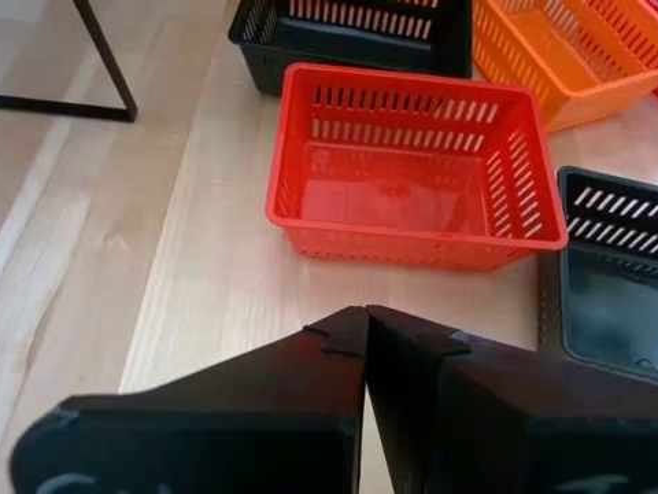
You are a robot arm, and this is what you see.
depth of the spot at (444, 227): 12 inches.
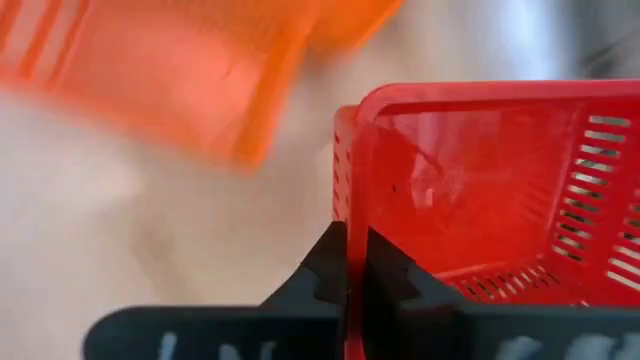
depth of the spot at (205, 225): 10 inches.
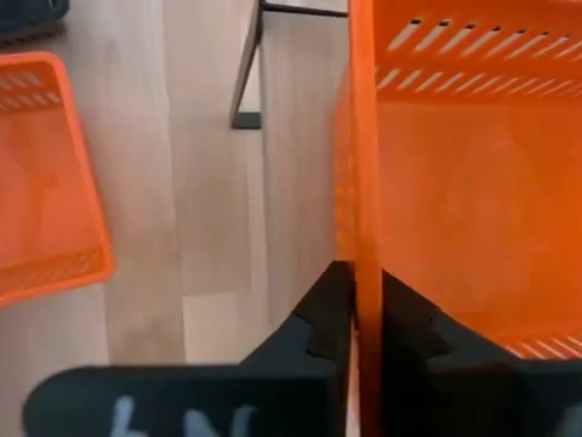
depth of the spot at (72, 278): 8 inches.
